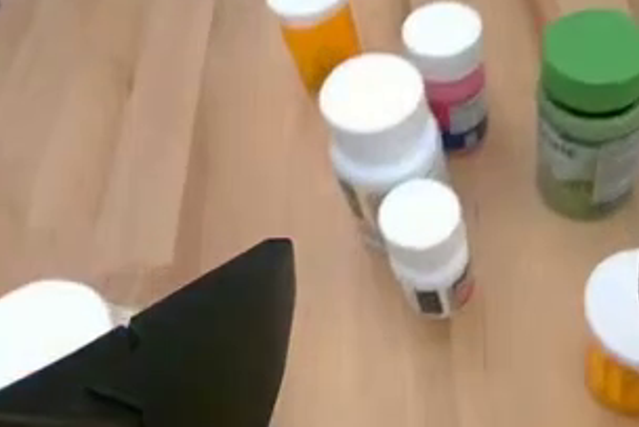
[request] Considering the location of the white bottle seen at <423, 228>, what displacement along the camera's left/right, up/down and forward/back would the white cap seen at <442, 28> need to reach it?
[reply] Left by 1 centimeter / down by 9 centimeters / back by 6 centimeters.
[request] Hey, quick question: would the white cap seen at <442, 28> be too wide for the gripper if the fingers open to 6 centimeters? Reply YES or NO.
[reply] NO.
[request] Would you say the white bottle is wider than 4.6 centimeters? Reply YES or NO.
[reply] NO.
